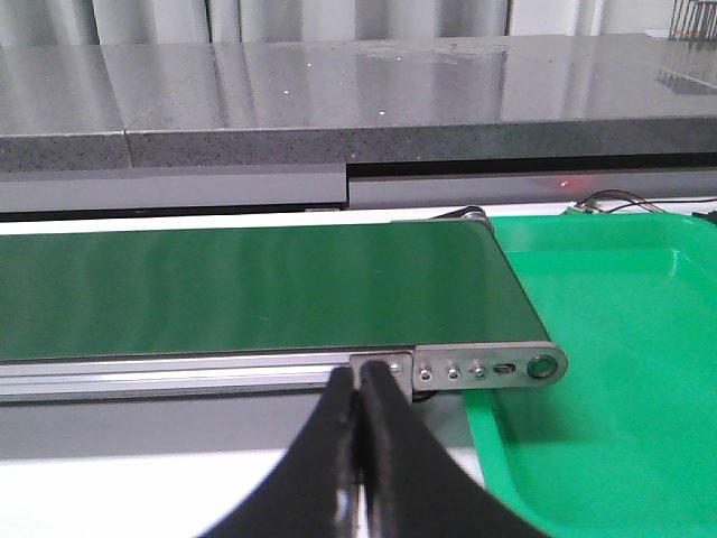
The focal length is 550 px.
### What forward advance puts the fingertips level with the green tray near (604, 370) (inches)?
Roughly 8.7in ahead of the tips.

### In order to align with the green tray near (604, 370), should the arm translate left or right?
Right, as far as I can tell.

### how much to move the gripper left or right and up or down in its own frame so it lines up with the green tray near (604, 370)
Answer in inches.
Shift 6.3in right and 5.1in down.

